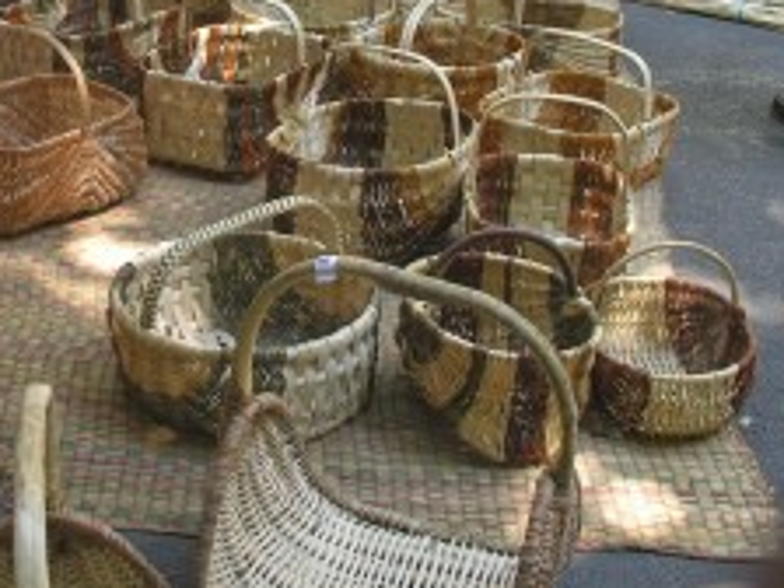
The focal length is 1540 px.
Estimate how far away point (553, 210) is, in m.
3.463
